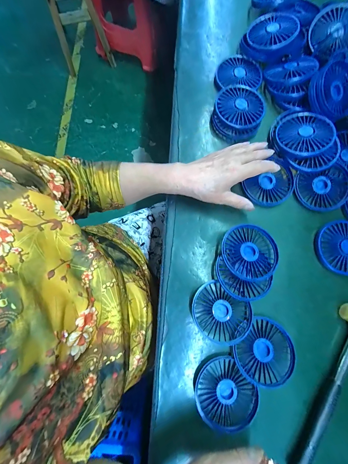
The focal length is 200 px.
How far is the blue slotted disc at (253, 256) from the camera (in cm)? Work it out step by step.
Edge pixels: (220, 252), (278, 252)
Real size ≈ 9.0 cm
Size in pixels = 278 - 220 = 58 px
Distance = focal length * real size / size in pixels = 200 * 9.0 / 58 = 31.0 cm
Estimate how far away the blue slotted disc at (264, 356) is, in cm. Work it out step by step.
Edge pixels: (233, 345), (285, 382)
Real size ≈ 9.2 cm
Size in pixels = sqrt((285 - 233)^2 + (382 - 345)^2) = 64 px
Distance = focal length * real size / size in pixels = 200 * 9.2 / 64 = 28.7 cm
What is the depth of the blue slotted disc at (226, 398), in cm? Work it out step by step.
Edge pixels: (227, 355), (227, 433)
Real size ≈ 11.0 cm
Size in pixels = 433 - 355 = 78 px
Distance = focal length * real size / size in pixels = 200 * 11.0 / 78 = 28.2 cm
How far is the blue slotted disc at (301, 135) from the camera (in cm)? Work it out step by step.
Edge pixels: (273, 135), (336, 135)
Real size ≈ 10.5 cm
Size in pixels = 336 - 273 = 63 px
Distance = focal length * real size / size in pixels = 200 * 10.5 / 63 = 33.3 cm
